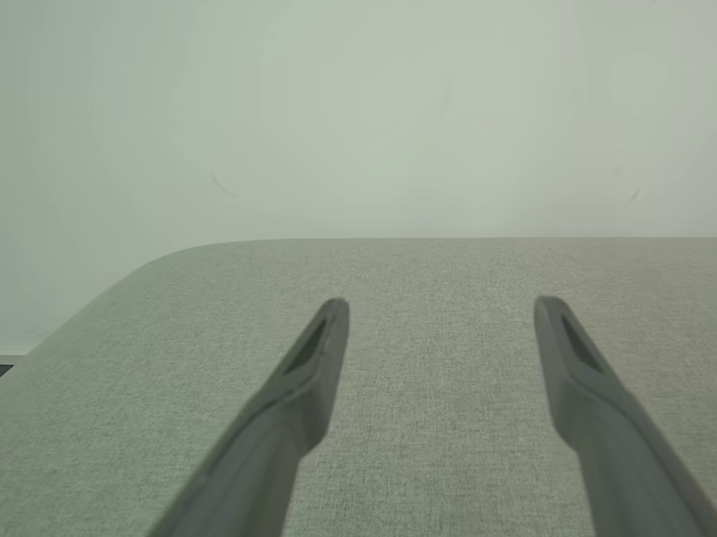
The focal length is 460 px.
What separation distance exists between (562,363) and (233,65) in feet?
2.08

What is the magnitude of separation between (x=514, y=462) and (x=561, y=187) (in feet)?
1.63

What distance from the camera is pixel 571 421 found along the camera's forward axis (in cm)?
7.9

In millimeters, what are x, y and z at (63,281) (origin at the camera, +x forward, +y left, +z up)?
(799, 466, -23)

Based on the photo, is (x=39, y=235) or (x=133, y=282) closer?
(x=133, y=282)

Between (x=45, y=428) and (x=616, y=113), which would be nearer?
(x=45, y=428)

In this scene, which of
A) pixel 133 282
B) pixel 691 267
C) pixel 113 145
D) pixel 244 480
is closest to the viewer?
pixel 244 480

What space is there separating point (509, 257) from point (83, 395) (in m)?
0.35

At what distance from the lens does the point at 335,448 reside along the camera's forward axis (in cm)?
24.4

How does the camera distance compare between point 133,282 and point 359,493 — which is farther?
point 133,282

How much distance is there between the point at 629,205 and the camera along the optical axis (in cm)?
60.9

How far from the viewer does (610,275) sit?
0.37 metres

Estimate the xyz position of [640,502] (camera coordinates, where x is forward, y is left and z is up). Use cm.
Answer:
(5.8, -4.1, -3.4)

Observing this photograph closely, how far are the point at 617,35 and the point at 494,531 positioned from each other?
59.2 centimetres

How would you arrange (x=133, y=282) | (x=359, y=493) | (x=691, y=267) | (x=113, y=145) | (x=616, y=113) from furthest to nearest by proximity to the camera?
(x=113, y=145) > (x=616, y=113) > (x=133, y=282) > (x=691, y=267) > (x=359, y=493)

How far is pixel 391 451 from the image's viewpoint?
236 millimetres

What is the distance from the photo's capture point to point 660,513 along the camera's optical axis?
0.179 ft

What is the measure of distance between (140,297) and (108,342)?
0.235 ft

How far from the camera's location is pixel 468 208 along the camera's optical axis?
2.126 feet

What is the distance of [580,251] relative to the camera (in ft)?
1.37

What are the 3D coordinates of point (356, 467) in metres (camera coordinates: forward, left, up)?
(0.232, 0.001, -0.103)

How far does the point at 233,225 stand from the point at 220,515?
26.59 inches

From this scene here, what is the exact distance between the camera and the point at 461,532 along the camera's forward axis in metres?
0.20
